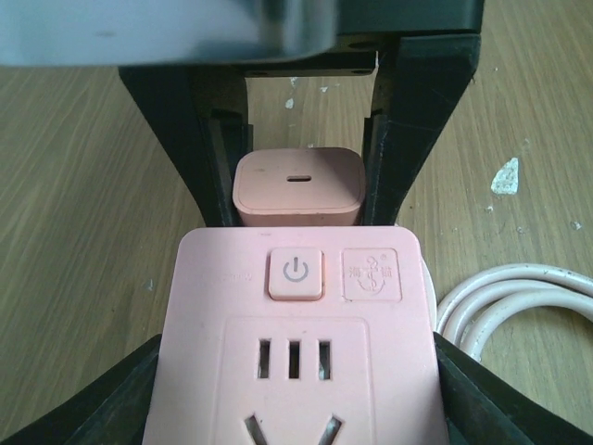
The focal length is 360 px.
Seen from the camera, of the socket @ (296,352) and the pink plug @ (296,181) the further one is the pink plug.
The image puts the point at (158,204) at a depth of 20 cm.
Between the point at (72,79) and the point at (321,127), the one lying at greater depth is the point at (72,79).
